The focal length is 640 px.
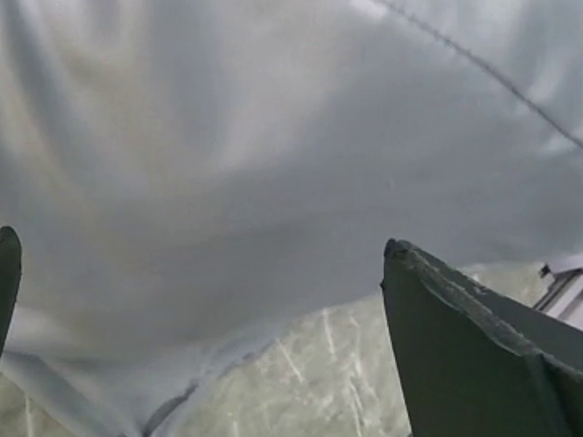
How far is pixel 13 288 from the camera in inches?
5.58

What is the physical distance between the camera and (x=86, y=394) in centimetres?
35.3

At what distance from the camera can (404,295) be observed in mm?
138

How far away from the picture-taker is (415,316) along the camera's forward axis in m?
0.131

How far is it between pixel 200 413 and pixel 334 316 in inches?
5.19

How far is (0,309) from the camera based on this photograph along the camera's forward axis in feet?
0.438

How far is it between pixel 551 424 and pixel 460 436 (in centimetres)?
3.1

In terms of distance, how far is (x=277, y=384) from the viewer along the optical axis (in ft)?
1.414

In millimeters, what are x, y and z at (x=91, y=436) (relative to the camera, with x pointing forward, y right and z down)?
(348, -111, 120)

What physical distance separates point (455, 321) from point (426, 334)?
16mm

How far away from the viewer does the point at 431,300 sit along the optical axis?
0.120 metres

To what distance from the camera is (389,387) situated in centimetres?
48.9

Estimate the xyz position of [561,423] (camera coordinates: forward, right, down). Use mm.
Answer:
(76, 30, 23)

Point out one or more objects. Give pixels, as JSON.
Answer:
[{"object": "pillowcase", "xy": [195, 26]}]

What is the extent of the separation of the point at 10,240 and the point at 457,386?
9.9cm
